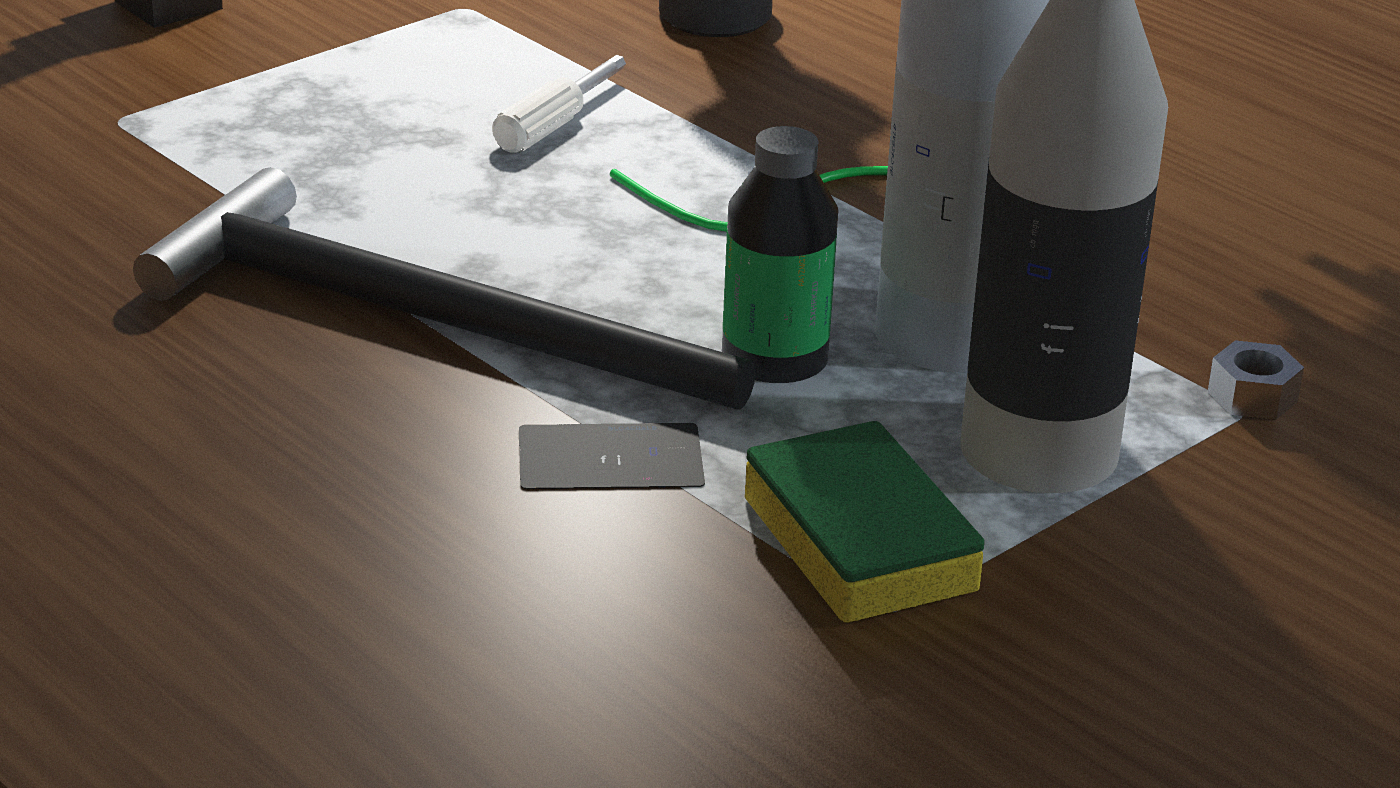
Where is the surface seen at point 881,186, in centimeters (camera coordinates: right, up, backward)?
(10.2, 11.7, -150.8)

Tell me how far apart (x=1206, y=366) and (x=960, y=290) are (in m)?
0.14

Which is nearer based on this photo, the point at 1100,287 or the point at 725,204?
the point at 1100,287

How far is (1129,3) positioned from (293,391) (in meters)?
0.45

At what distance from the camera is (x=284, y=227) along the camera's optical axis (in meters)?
1.39

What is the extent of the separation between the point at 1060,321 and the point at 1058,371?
2.6cm

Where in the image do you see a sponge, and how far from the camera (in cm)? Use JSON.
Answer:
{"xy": [863, 521], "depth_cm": 117.7}

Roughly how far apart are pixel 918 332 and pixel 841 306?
0.227ft

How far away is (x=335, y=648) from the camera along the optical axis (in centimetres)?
113.4

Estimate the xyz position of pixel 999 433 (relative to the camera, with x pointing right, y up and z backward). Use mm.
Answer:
(139, -18, -1244)

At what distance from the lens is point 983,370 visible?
48.76 inches

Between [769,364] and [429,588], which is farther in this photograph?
[769,364]

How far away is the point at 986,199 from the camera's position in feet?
3.97

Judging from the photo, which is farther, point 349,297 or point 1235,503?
point 349,297

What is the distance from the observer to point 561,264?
1.42 m

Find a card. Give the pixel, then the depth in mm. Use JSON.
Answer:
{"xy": [610, 456], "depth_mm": 1264}

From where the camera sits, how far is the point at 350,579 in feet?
3.86

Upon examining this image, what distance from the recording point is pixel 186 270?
1.37 metres

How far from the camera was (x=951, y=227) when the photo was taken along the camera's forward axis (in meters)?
1.30
